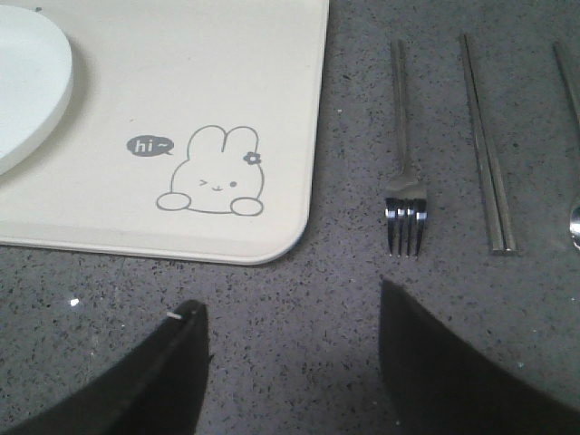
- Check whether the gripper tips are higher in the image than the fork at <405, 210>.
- No
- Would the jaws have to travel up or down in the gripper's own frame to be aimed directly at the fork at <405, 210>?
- Down
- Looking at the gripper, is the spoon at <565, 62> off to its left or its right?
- Right
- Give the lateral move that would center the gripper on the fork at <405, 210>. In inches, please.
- Right: 2.7 inches
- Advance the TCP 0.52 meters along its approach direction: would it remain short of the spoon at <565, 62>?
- No
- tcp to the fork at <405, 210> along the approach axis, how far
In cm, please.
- Roughly 15.5 centimeters
